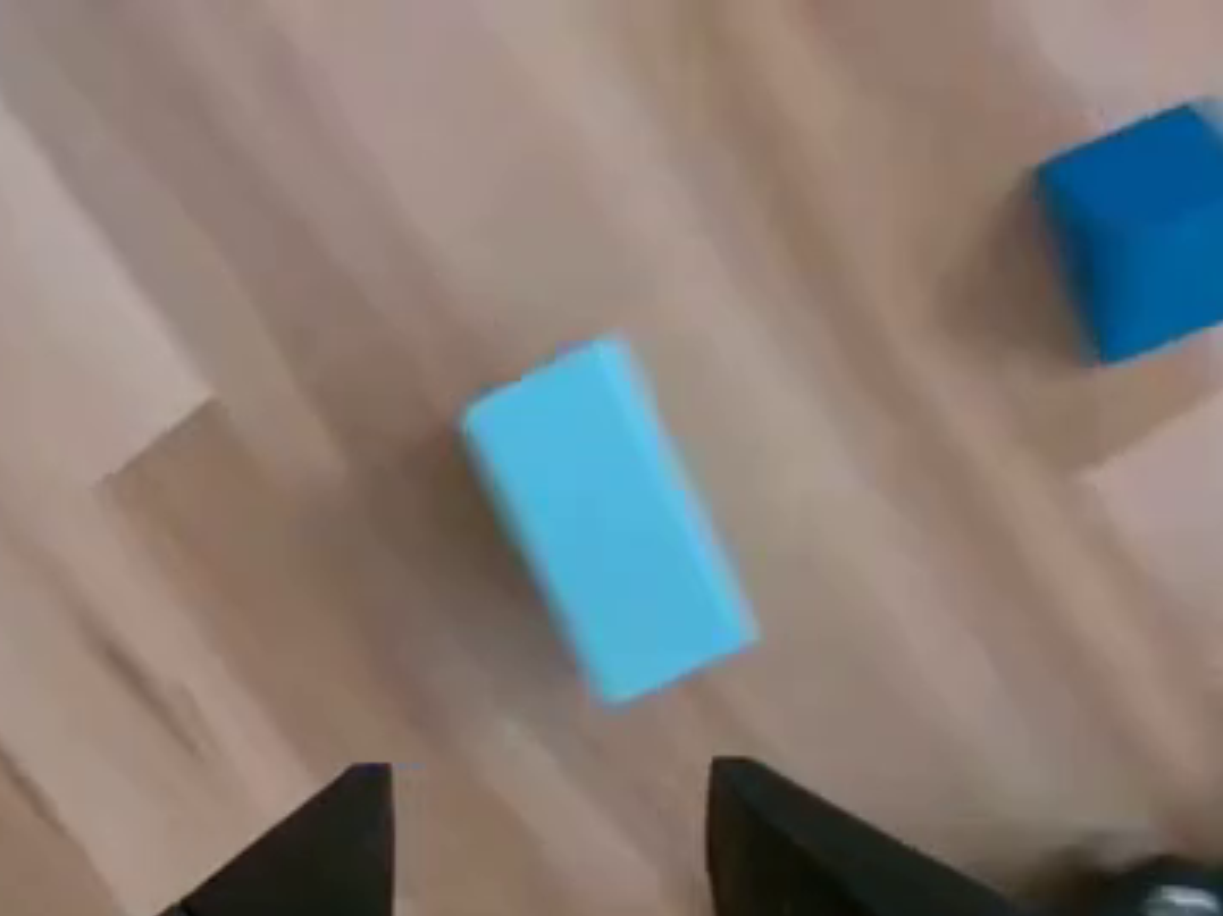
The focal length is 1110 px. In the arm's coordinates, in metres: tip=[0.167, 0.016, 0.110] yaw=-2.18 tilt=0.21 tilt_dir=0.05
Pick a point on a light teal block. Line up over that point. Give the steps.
Light teal block: pixel (608, 515)
Where the gripper would land: (587, 621)
Offset right in the image ≈ 0.003 m
Offset up in the image ≈ 0.019 m
Image right, in the arm's axes = (cos(yaw), sin(yaw)) = (cos(-2.18), sin(-2.18)) = (-0.572, -0.820)
Image up, in the arm's axes = (-sin(yaw), cos(yaw)) = (0.820, -0.572)
Move = offset right * image right + offset up * image up = 0.003 * (-0.572, -0.820) + 0.019 * (0.820, -0.572) = (0.014, -0.013) m
Goal = tip + move = (0.167, 0.016) + (0.014, -0.013) = (0.181, 0.003) m
Length of the move = sqrt(0.014^2 + (-0.013)^2) = 0.019 m
Lined up already (within 0.02 m)? 0.019 < 0.02, so yes
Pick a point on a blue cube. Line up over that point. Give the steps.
Blue cube: pixel (1163, 226)
Where the gripper would land: (587, 621)
Offset right in the image ≈ 0.098 m
Offset up in the image ≈ 0.071 m
Image right, in the arm's axes = (cos(yaw), sin(yaw)) = (cos(-2.18), sin(-2.18)) = (-0.572, -0.820)
Image up, in the arm's axes = (-sin(yaw), cos(yaw)) = (0.820, -0.572)
Move = offset right * image right + offset up * image up = 0.098 * (-0.572, -0.820) + 0.071 * (0.820, -0.572) = (0.002, -0.121) m
Goal = tip + move = (0.167, 0.016) + (0.002, -0.121) = (0.169, -0.105) m
Length of the move = sqrt(0.002^2 + (-0.121)^2) = 0.121 m
Lined up already (within 0.02 m)? 0.121 >= 0.02, so no
